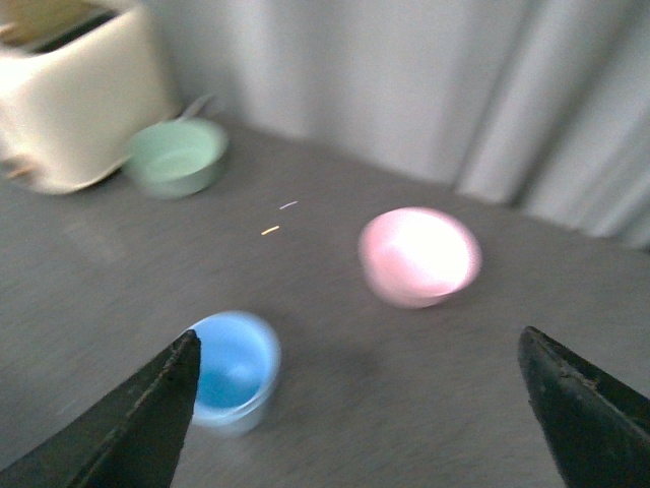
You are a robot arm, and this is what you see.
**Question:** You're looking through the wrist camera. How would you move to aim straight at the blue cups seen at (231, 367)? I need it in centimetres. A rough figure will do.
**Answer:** left 9 cm, then down 19 cm

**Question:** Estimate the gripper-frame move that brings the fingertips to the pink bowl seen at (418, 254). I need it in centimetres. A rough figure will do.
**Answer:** right 10 cm, then down 18 cm, then forward 34 cm

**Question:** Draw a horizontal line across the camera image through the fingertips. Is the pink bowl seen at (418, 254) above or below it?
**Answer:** above

